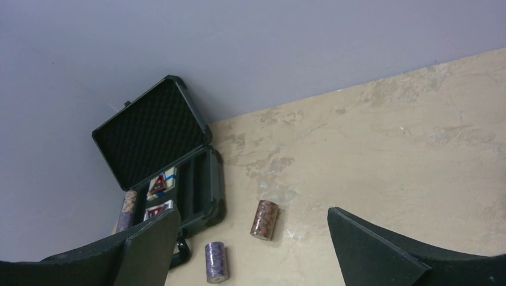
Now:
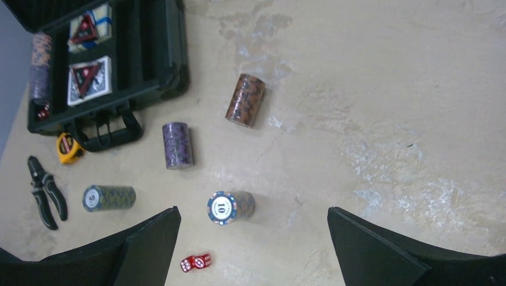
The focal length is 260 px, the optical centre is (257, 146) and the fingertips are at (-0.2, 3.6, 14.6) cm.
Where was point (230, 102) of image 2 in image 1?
[253, 222]
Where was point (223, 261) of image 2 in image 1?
out of view
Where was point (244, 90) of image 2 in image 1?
[262, 211]
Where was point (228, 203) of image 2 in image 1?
out of view
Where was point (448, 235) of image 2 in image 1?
out of view
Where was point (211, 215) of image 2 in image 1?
out of view
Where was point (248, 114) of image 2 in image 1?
[266, 229]
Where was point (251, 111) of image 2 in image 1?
[268, 226]
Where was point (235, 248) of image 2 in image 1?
out of view
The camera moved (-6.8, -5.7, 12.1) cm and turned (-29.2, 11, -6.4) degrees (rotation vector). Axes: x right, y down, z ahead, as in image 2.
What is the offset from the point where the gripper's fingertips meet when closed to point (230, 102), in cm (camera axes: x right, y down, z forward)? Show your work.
Same point in image 1: (253, 222)
Lens distortion: small
Without the rotation = (253, 222) rotated by (29.2, -11, 6.4) degrees = (201, 83)
Parallax in x = 201 - 230 = -29 px
Pixels from centre = 201 - 257 = -56 px
Depth = (focal length * move right - pixels from centre * move ahead) / parallax = (260 * (-6.8) - (-56) * 12.1) / (-29) = (-1768 - (-677.6)) / (-29) = -1090.4 / (-29) = 37.6 cm
Right of the camera = (x - centre x) * depth / focal length = (230 - 257) * 37.6 / 260 = -3.9 cm
Down from the camera = (y - centre y) * depth / focal length = (102 - 146) * 37.6 / 260 = -6.4 cm
From the fingertips = (right, down, depth) - fingertips = (-3.9, -6.4, 37.6) - (-0.2, 3.6, 14.6) = (-3.7, -10.0, 23.0) cm
Between the fingers? no
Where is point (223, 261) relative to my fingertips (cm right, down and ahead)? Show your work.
Same point in image 1: out of view, so can't triangulate
Depth by eye ≈ 36.6 cm
Right of the camera ≈ -4.8 cm
Down from the camera ≈ 16.4 cm
From the fingertips = (right, down, depth) - fingertips = (-4.8, 16.4, 36.6) - (-0.2, 3.6, 14.6) = (-4.6, 12.8, 22.0) cm
Between the fingers? no
